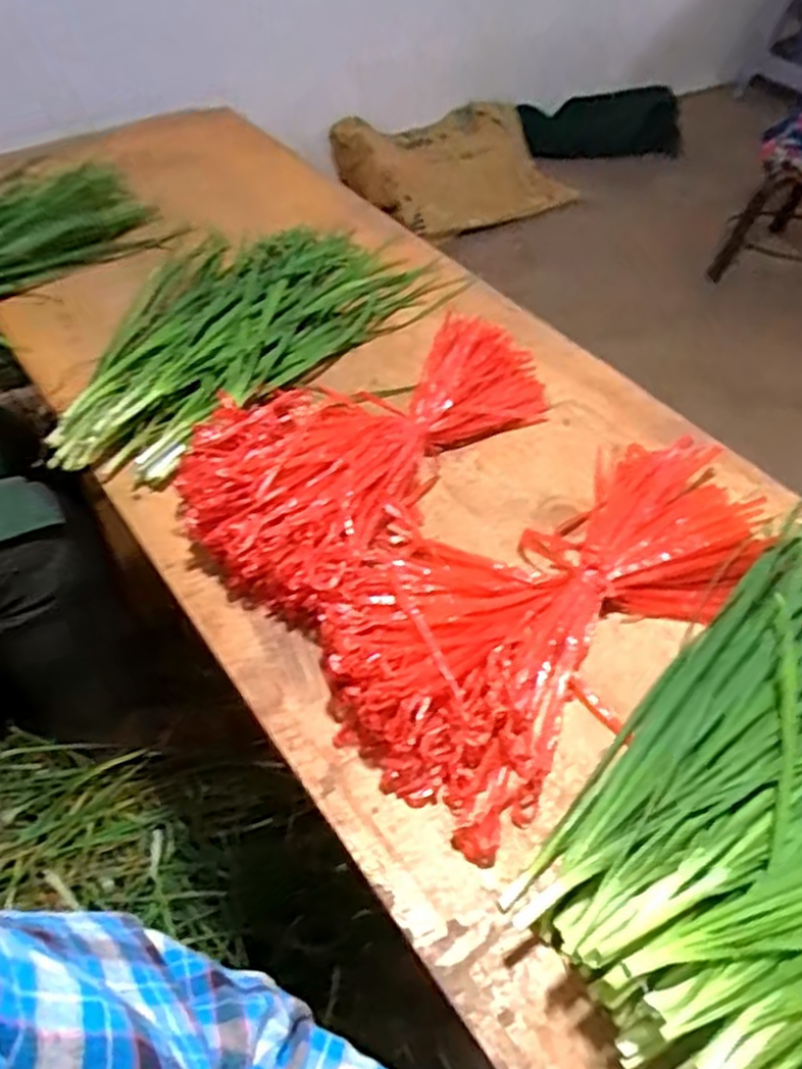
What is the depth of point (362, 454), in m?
0.591
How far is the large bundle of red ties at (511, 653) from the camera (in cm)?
54.1
